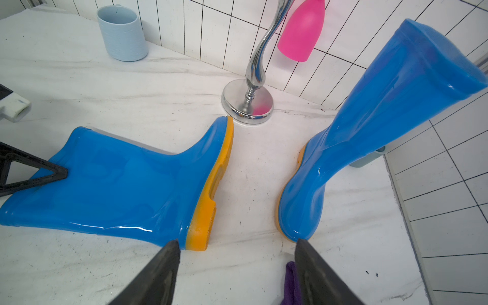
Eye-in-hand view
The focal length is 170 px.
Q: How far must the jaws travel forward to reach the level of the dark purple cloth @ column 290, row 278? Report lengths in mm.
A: 100
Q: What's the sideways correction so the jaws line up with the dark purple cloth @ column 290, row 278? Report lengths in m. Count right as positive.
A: +0.08
